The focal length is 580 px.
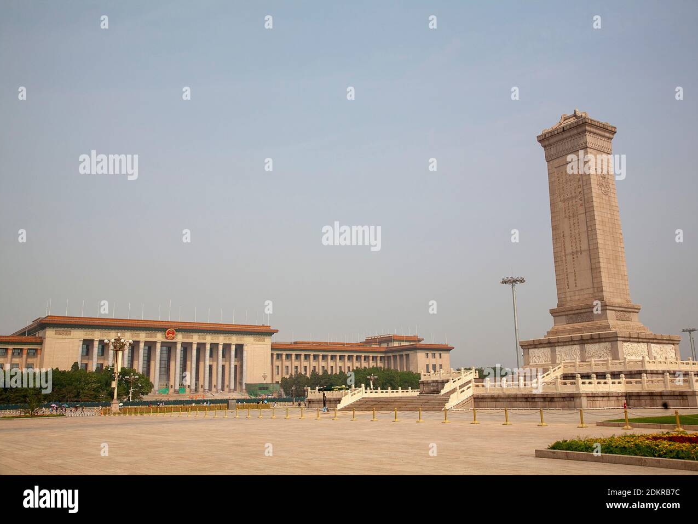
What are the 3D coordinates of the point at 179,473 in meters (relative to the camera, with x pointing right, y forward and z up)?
(-3.44, 11.76, -4.27)

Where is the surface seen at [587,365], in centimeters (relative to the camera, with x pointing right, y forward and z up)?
(1800, 4367, -782)

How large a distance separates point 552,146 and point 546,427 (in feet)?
116

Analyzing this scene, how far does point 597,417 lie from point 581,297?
73.4 ft

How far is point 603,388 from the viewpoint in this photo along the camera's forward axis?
34.6 m

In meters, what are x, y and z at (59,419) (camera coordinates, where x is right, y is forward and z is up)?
(-22.58, 45.35, -12.23)

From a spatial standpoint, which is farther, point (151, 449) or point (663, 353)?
point (663, 353)

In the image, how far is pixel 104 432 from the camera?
25.8 metres

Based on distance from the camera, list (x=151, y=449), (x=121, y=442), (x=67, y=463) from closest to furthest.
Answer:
(x=67, y=463) → (x=151, y=449) → (x=121, y=442)

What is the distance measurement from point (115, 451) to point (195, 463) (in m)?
4.50

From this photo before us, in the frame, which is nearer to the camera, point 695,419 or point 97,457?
point 97,457

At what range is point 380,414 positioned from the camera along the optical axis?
42334 millimetres

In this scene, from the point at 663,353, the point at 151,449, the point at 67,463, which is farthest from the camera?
the point at 663,353

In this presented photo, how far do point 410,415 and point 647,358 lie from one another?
1890 cm

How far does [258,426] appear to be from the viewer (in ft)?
97.8

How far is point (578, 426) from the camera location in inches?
921

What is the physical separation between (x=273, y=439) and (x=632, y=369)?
30436 millimetres

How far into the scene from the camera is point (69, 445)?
19.2 m

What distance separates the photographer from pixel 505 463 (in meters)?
12.7

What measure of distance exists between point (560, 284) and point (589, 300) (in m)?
3.29

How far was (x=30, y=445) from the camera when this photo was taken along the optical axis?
64.0 ft

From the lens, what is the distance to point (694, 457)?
11416mm
